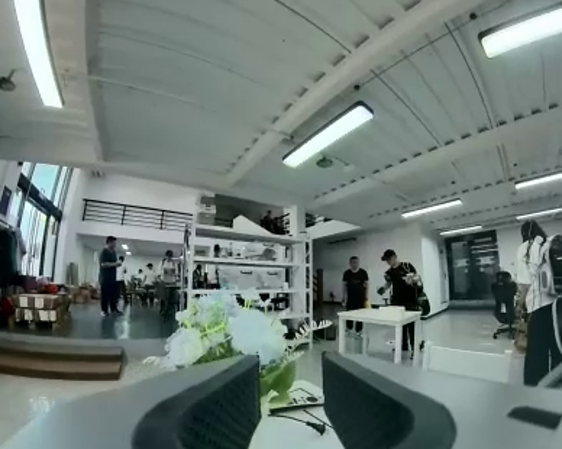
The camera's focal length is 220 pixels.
The distance from the camera to the surface at (313, 222) is 5.45 m.
The distance from the camera to the surface at (151, 125) is 2.26 m.
The distance from the camera to the surface at (456, 181) is 3.34 m.
The distance from the camera to the surface at (458, 300) is 5.12 m.
The distance from the camera to the surface at (110, 142) is 2.44 m.
The distance from the camera to the surface at (345, 200) is 4.41 m.
The distance from the surface at (151, 125) to the surface at (313, 222) is 4.10 m.
The vector from the surface at (345, 200) to the surface at (456, 181) has a length of 2.18 m.
